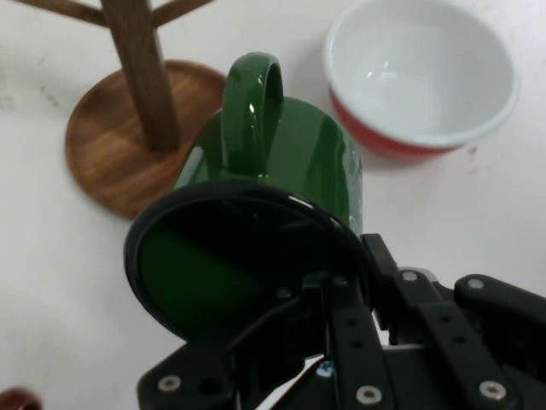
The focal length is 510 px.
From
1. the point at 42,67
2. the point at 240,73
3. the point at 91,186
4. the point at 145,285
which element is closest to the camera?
the point at 240,73

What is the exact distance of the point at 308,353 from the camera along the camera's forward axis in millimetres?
154

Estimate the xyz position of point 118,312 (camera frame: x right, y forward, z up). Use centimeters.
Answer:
(-10.4, 34.8, -7.3)

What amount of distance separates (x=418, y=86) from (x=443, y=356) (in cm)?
37.4

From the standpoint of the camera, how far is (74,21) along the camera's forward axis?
46.0cm

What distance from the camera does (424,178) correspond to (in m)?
0.42

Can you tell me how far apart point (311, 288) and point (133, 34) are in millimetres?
212

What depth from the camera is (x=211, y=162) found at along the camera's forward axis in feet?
0.55

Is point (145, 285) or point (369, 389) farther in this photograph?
point (145, 285)

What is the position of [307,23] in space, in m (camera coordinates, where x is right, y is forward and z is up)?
(0.032, 0.484, 0.169)

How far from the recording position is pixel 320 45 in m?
0.47

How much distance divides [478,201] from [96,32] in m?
0.35

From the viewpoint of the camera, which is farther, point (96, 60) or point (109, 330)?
point (96, 60)

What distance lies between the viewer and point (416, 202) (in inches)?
16.13

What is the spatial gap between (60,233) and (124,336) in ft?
0.29

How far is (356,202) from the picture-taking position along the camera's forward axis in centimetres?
19.2

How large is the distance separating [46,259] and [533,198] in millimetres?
376

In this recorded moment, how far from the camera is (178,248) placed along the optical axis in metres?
0.20

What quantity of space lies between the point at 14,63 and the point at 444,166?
1.208 feet

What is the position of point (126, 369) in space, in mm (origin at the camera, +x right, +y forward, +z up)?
(-94, 333, -106)

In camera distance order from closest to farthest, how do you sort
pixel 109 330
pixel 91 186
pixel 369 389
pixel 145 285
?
pixel 369 389 < pixel 145 285 < pixel 109 330 < pixel 91 186

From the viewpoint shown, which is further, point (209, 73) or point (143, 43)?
point (209, 73)

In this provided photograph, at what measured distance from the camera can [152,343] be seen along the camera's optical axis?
341mm
